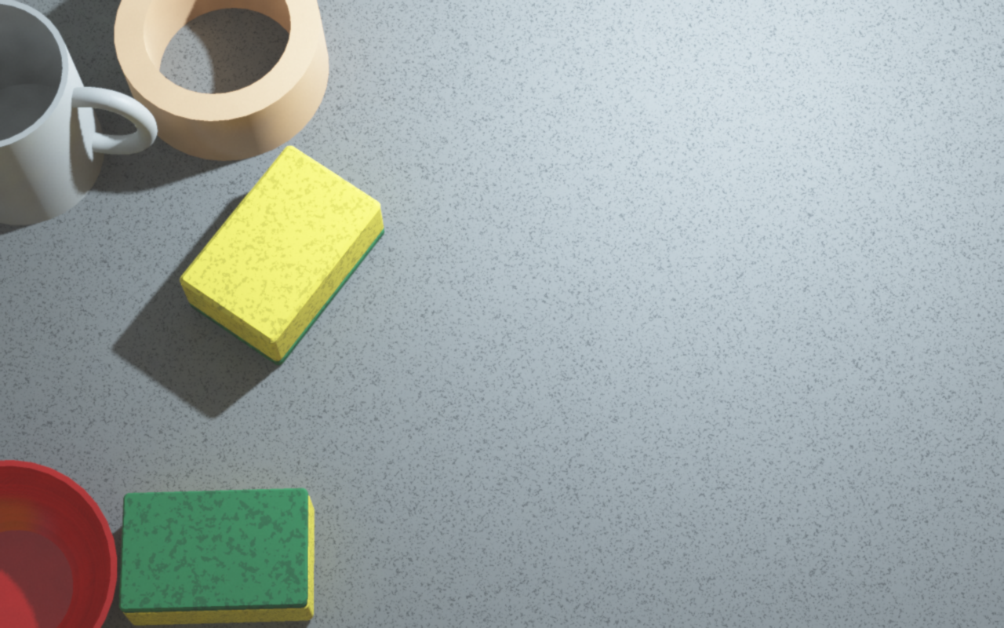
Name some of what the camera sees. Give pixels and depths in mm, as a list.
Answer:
- sponge [217,556]: 1012 mm

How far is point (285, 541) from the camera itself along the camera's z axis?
1.014m

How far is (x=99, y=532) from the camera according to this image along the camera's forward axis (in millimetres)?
1025

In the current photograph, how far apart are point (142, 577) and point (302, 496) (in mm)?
84

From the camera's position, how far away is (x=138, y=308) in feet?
3.587

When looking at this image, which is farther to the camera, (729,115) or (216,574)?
(729,115)

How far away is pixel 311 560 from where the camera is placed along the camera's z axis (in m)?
1.028

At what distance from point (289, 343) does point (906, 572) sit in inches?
12.79

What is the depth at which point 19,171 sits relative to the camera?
1.054 m

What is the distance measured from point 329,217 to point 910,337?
30.0 cm

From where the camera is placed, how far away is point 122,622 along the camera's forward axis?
1.036m

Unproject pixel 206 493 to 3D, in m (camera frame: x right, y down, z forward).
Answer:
(-0.142, 0.086, 1.023)

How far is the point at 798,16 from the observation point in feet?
3.762

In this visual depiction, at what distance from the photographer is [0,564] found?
1043 millimetres

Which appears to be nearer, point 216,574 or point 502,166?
point 216,574

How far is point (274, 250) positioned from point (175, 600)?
0.596 feet

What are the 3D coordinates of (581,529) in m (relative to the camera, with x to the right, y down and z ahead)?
(0.039, 0.106, 1.048)
